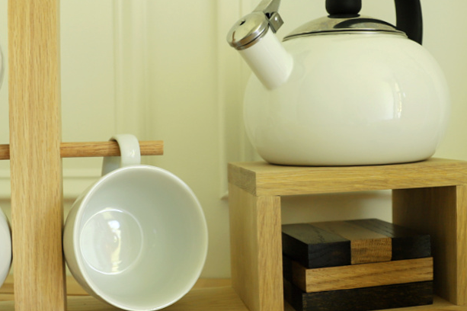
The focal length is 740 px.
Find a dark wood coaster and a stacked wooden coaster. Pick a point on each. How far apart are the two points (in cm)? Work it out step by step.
Dark wood coaster: at (358, 298), depth ≈ 60.5 cm
Stacked wooden coaster: at (356, 266), depth ≈ 60.4 cm
Difference in the image plane ≈ 2.7 cm
Depth difference = 60.5 - 60.4 = 0.1 cm
Distance = √(difference in the image plane² + depth difference²) = √(2.7² + 0.1²) = 2.7 cm
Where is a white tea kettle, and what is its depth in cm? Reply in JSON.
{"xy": [343, 76], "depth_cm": 59.6}
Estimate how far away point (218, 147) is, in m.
0.79
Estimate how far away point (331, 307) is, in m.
0.60
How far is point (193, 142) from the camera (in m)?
0.79
